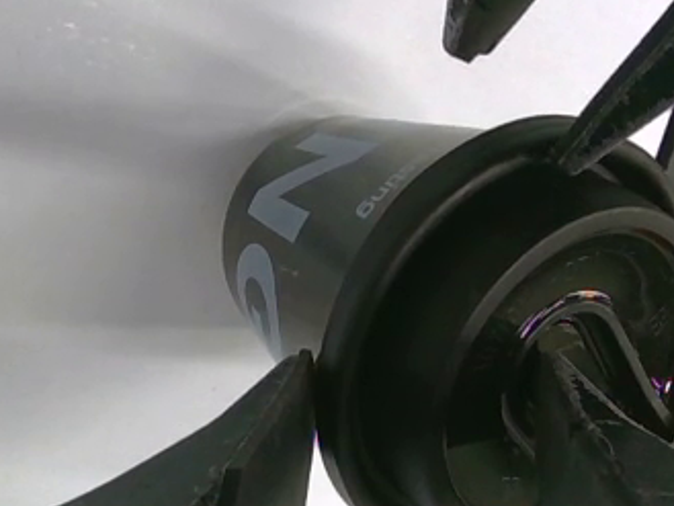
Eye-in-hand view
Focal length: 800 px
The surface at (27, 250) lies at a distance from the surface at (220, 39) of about 3 in.
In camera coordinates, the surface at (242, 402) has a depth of 5 in.
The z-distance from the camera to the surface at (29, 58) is 7 in.
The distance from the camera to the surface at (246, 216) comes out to 8 in.
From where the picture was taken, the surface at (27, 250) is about 8 in away.
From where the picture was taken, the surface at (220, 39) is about 8 in away.
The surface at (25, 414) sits 8 in from the camera.
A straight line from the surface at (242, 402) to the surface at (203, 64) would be 4 in long.
